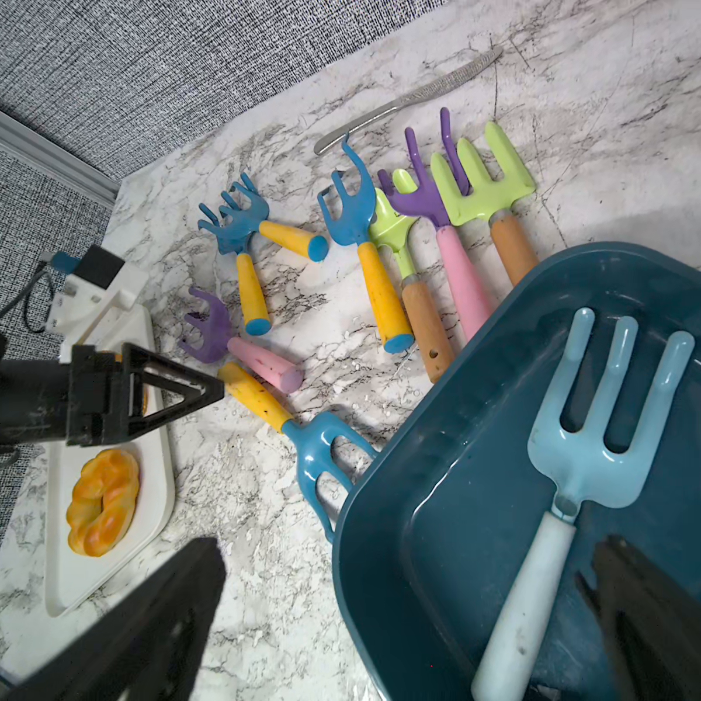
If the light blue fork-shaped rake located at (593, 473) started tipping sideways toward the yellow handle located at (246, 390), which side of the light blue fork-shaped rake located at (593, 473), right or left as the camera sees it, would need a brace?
left
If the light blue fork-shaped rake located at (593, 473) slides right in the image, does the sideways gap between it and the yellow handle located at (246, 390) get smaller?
no
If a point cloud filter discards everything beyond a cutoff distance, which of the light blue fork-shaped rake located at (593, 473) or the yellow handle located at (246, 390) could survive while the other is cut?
the light blue fork-shaped rake
